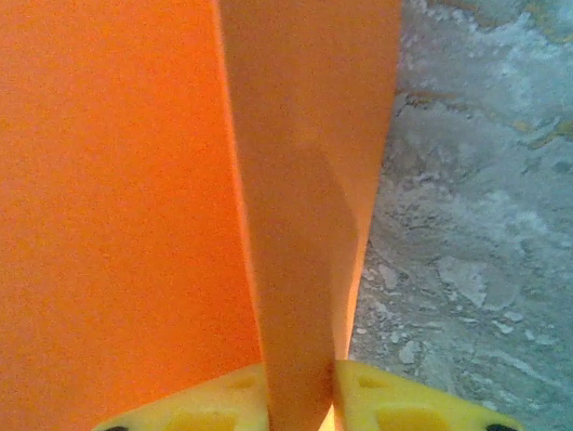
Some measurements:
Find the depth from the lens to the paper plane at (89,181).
12.2 centimetres
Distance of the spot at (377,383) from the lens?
7.7 centimetres
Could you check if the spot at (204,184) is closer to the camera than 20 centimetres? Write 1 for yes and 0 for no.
1
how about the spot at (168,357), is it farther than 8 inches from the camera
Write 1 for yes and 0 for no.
0
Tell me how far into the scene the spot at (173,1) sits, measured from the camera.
10.5 centimetres
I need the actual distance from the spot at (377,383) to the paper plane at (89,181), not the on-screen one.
9.5 centimetres
